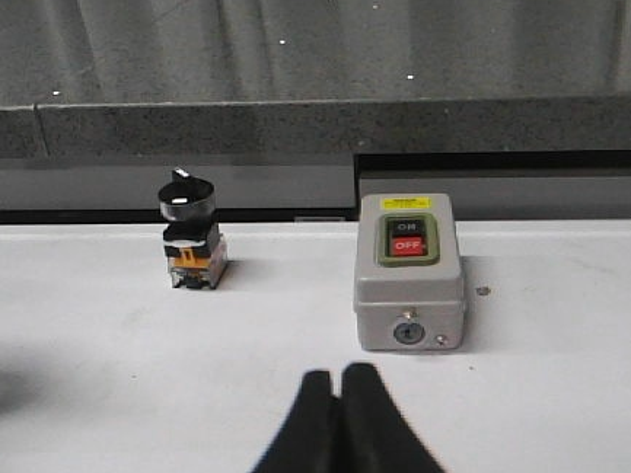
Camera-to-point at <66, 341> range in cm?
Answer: 42.8
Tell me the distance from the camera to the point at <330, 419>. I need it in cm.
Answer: 9.3
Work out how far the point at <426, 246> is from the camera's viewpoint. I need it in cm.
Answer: 39.2
